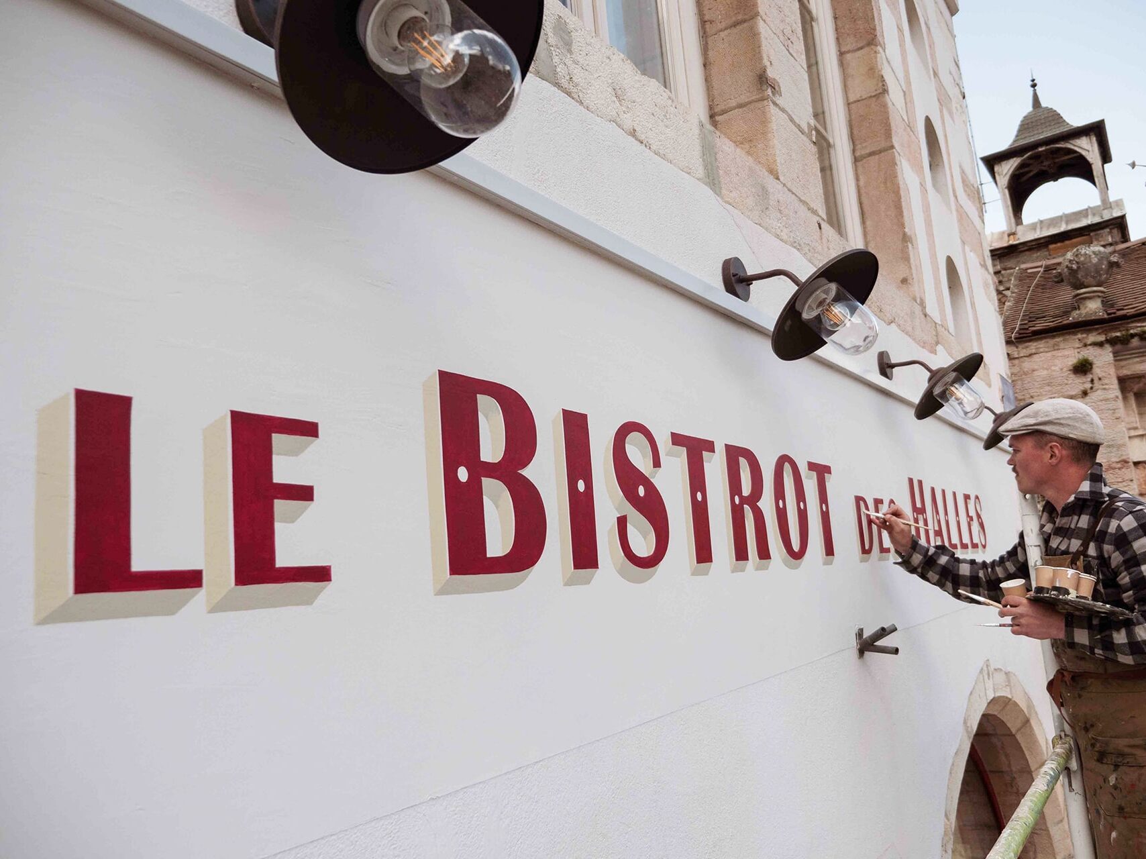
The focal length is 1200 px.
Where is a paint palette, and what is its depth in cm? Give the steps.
Position in the image: (1079, 606)
Opposite edges: (1027, 596), (1132, 615)
Apparent size = √((1132 - 1027)² + (615 - 596)²) = 107 px
Physical size ≈ 26.3 cm
Depth = focal length × physical size / apparent size = 1200 × 26.3 / 107 = 295.0 cm
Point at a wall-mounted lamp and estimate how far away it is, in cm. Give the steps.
Position in the image: (818, 304)
Opposite edges: (724, 289), (871, 312)
Apparent size = √((871 - 724)² + (312 - 289)²) = 149 px
Physical size ≈ 37.1 cm
Depth = focal length × physical size / apparent size = 1200 × 37.1 / 149 = 298.8 cm
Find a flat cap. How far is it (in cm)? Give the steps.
Position in the image: (1058, 421)
Opposite edges: (1000, 427), (1102, 423)
Apparent size = √((1102 - 1000)² + (427 - 423)²) = 102 px
Physical size ≈ 27.5 cm
Depth = focal length × physical size / apparent size = 1200 × 27.5 / 102 = 323.5 cm
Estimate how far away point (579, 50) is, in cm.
259.3
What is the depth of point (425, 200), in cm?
211.3
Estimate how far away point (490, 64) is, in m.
1.77
